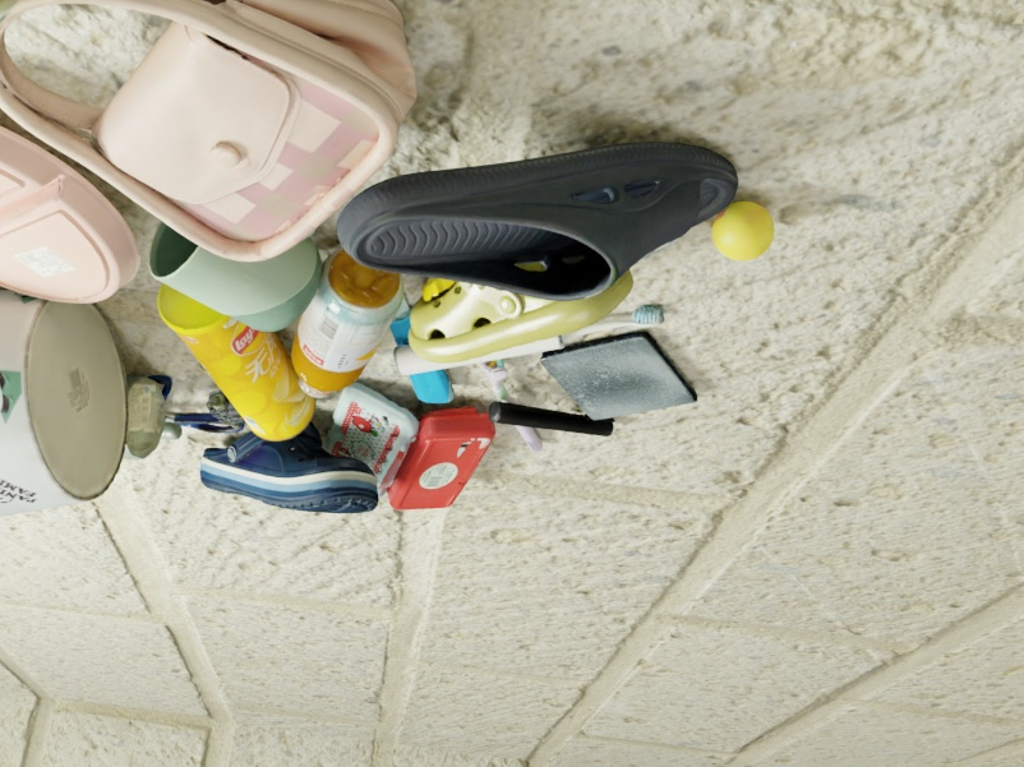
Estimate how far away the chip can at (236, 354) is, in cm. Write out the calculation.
Edge pixels: (163, 285), (287, 440)
True size parallel to the image plane ≈ 17.0 cm
Size in the image = √((287 - 163)² + (440 - 285)²) = 198 px
Focal length ≈ 1170 px
Distance = focal length × true size / size in the image = 1170 × 17.0 / 198 = 100.5 cm
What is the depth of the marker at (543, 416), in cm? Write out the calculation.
Edge pixels: (487, 411), (613, 427)
True size parallel to the image plane ≈ 11.6 cm
Size in the image = √((613 - 487)² + (427 - 411)²) = 127 px
Distance = focal length × true size / size in the image = 1170 × 11.6 / 127 = 106.9 cm
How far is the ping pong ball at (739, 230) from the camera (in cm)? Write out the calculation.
Edge pixels: (710, 230), (775, 230)
True size parallel to the image plane ≈ 4.4 cm
Size in the image = 775 - 710 = 65 px
Distance = focal length × true size / size in the image = 1170 × 4.4 / 65 = 79.2 cm
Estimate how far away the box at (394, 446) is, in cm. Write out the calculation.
Edge pixels: (315, 419), (485, 454)
True size parallel to the image plane ≈ 17.4 cm
Size in the image = √((485 - 315)² + (454 - 419)²) = 174 px
Distance = focal length × true size / size in the image = 1170 × 17.4 / 174 = 117.0 cm
